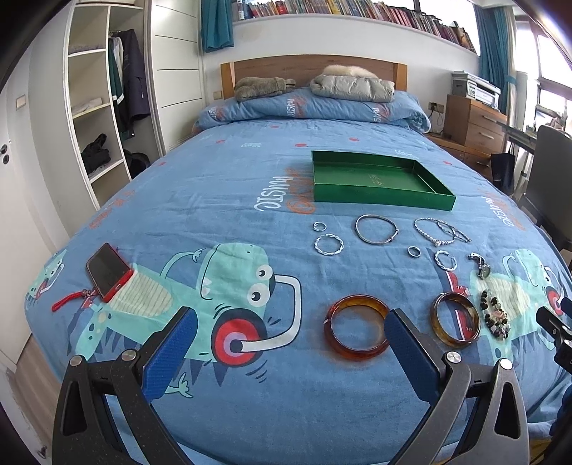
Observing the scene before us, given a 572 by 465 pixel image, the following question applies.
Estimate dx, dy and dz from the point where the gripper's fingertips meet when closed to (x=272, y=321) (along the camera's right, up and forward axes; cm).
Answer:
(-2.0, -4.9, 9.9)

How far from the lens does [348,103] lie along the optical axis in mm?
1144

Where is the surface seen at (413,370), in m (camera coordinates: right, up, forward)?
(0.051, -0.052, 0.070)

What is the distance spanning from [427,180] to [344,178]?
0.740ft

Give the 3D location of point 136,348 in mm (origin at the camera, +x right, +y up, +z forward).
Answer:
(-186, -125, 194)

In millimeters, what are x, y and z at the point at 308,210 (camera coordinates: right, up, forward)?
(30, 57, 374)

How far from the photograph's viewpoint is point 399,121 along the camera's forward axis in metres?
1.164

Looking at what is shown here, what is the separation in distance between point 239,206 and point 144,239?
0.640 ft

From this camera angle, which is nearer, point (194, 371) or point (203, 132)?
point (194, 371)

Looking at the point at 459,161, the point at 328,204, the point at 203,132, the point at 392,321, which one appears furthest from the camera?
the point at 203,132

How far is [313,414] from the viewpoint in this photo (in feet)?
0.499

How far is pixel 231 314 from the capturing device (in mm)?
238

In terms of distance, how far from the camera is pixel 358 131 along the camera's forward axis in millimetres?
937

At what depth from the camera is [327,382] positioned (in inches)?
6.85

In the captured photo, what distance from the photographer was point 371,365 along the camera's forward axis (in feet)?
0.594

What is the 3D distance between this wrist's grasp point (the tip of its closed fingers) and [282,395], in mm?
111

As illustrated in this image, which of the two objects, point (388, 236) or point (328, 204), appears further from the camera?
point (328, 204)

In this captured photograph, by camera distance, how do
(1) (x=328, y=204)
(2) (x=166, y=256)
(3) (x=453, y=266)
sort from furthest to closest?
(1) (x=328, y=204)
(2) (x=166, y=256)
(3) (x=453, y=266)

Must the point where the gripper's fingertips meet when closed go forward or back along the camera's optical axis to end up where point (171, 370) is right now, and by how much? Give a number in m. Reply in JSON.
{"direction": "back", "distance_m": 0.057}

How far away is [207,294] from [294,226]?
0.166 metres

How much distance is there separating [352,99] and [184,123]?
126.8 cm

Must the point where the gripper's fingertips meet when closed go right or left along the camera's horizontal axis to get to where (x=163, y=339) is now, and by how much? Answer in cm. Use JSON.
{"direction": "left", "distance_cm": 5.3}

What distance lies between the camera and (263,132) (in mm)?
916

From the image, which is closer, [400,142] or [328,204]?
[328,204]

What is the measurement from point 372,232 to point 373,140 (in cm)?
68.5

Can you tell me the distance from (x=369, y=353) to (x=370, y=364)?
12 mm

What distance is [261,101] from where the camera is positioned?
3.917ft
